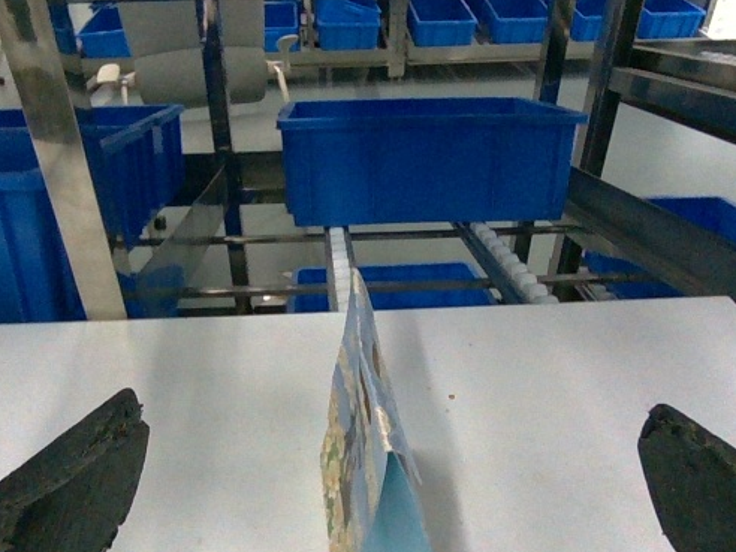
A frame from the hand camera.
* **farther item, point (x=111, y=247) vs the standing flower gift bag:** point (x=111, y=247)
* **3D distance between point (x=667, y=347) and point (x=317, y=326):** 296 mm
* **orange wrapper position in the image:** not in frame
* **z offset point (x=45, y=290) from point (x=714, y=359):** 82 mm
